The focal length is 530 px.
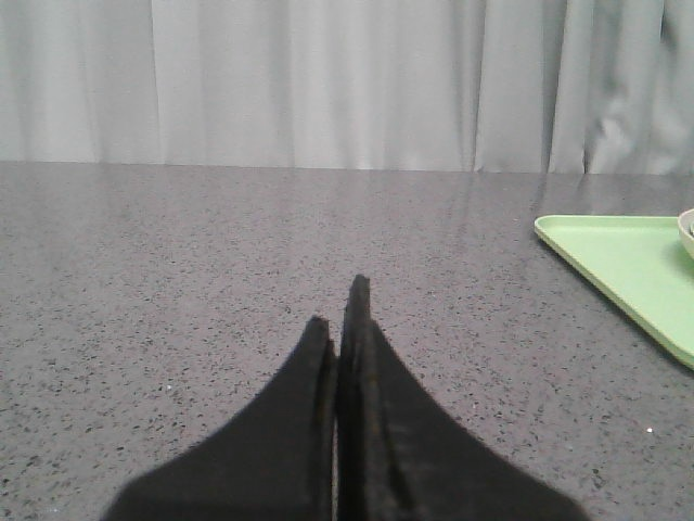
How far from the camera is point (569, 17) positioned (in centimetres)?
70.3

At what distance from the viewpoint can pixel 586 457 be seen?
234 mm

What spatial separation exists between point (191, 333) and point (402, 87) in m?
0.509

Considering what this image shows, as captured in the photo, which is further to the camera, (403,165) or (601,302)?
(403,165)

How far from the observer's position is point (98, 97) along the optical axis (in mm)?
707

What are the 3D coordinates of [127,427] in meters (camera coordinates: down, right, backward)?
(0.086, -0.100, -0.243)

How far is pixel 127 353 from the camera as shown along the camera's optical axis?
29.9 cm

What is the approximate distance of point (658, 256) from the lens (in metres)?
0.461

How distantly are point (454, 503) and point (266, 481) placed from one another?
0.020 meters

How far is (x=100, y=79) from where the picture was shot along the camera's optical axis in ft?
2.293

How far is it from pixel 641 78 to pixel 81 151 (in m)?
0.770

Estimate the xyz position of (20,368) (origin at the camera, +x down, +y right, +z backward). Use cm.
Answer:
(7.0, -17.3, -28.2)

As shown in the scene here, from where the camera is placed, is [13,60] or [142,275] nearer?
[142,275]

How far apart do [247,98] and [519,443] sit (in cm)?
59.2

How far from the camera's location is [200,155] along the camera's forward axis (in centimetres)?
74.1

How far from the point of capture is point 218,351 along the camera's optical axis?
0.996ft

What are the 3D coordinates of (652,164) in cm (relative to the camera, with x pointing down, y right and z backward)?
(-10.4, 44.1, -77.8)

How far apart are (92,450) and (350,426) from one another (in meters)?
0.185

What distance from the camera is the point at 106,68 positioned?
695 millimetres

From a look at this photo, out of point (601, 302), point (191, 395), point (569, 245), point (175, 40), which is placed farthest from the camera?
point (175, 40)

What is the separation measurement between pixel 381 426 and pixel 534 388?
23.3 centimetres

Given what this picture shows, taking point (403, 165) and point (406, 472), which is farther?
point (403, 165)

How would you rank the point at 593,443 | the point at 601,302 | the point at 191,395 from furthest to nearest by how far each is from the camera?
the point at 601,302 → the point at 191,395 → the point at 593,443
